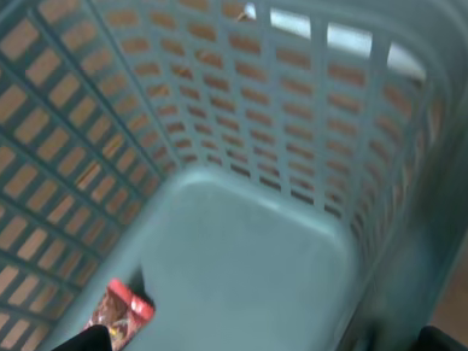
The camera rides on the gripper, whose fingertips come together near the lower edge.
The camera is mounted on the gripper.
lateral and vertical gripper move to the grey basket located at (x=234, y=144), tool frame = left 0.8 inches and down 0.9 inches
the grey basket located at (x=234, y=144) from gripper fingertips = 10.0 inches
